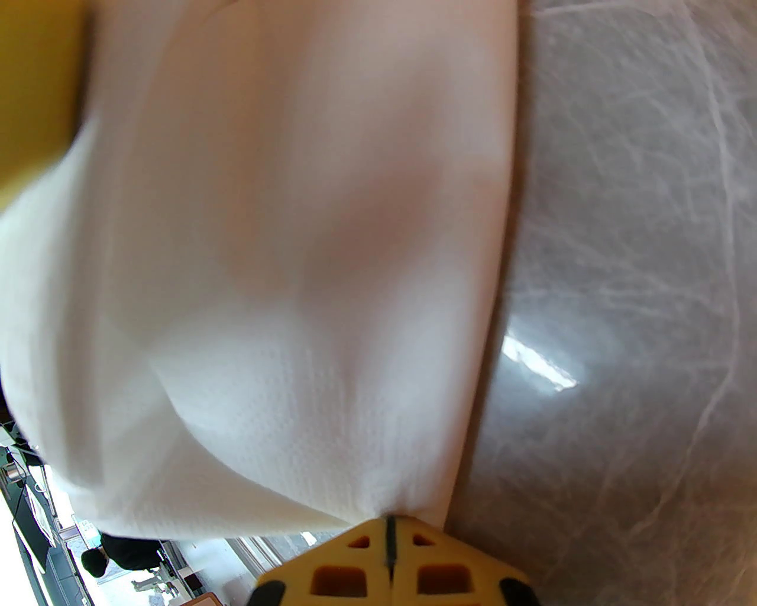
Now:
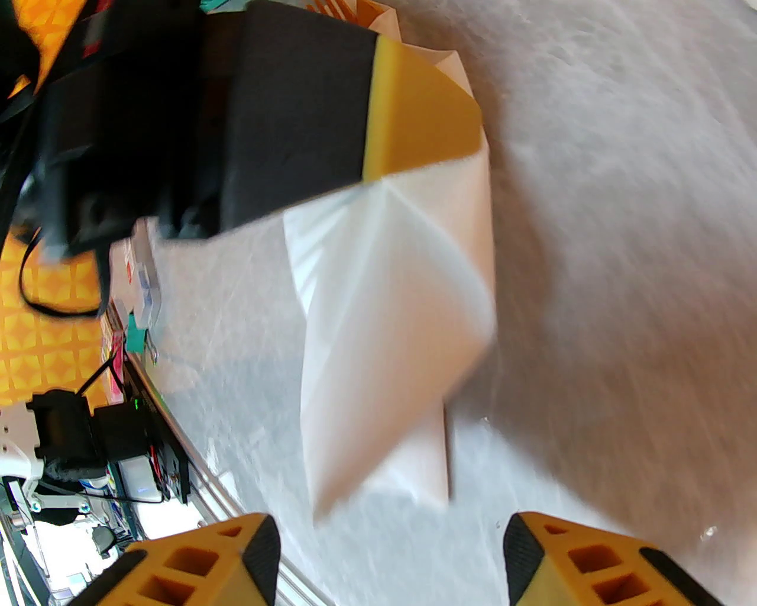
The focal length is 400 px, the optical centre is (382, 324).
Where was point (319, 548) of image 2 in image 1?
hidden
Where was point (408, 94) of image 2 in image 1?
out of view
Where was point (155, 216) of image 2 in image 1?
moved
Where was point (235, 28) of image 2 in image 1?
moved
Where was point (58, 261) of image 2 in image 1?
moved
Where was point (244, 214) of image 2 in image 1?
moved
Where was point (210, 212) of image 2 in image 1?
moved
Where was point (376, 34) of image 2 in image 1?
moved
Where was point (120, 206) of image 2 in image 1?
moved
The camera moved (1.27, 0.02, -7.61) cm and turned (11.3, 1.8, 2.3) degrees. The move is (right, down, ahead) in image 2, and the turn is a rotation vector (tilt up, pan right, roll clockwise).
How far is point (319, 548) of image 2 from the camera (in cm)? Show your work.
In image 1: hidden, so can't triangulate
Depth: about 18.6 cm
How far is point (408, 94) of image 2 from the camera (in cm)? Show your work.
In image 1: out of view, so can't triangulate
Depth: about 7.6 cm
